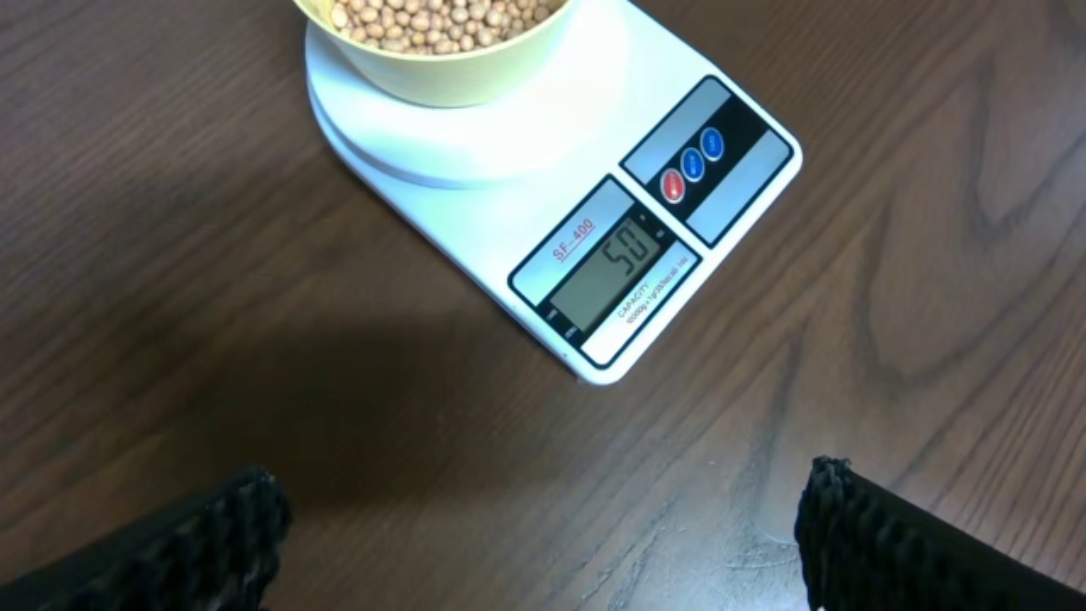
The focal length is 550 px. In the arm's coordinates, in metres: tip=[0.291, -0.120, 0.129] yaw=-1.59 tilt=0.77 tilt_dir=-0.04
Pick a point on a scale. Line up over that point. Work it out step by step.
Scale: pixel (586, 187)
Where the gripper would land: (536, 491)
Error right in the picture ≈ 0.020 m
Error up in the picture ≈ 0.125 m
Picture right, in the arm's axes = (cos(yaw), sin(yaw)) = (cos(-1.59), sin(-1.59)) = (-0.019, -1.000)
Picture up, in the arm's axes = (-sin(yaw), cos(yaw)) = (1.000, -0.019)
Move = error right × picture right + error up × picture up = 0.020 × (-0.019, -1.000) + 0.125 × (1.000, -0.019) = (0.125, -0.022) m
Goal = tip + move = (0.291, -0.120) + (0.125, -0.022) = (0.416, -0.142) m
Distance to move = √(0.125² + (-0.022)²) = 0.127 m
Lined up before moving (within 0.02 m)? 0.127 ≥ 0.02, so no
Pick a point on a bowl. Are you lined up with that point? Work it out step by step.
Bowl: pixel (447, 82)
Where the gripper would land: (536, 491)
Error right in the picture ≈ -0.037 m
Error up in the picture ≈ 0.149 m
Picture right, in the arm's axes = (cos(yaw), sin(yaw)) = (cos(-1.59), sin(-1.59)) = (-0.019, -1.000)
Picture up, in the arm's axes = (-sin(yaw), cos(yaw)) = (1.000, -0.019)
Move = error right × picture right + error up × picture up = -0.037 × (-0.019, -1.000) + 0.149 × (1.000, -0.019) = (0.150, 0.034) m
Goal = tip + move = (0.291, -0.120) + (0.150, 0.034) = (0.441, -0.086) m
Distance to move = √(0.150² + 0.034²) = 0.154 m
Lined up (within 0.02 m)? 0.154 ≥ 0.02, so no
